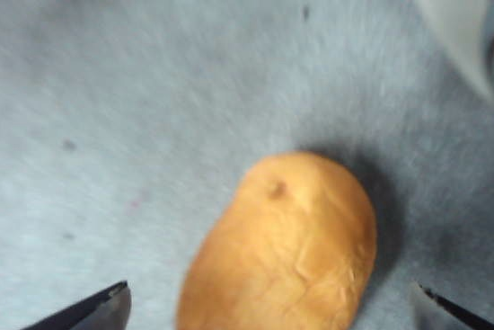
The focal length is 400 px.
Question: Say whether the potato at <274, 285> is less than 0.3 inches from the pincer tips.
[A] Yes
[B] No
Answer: B

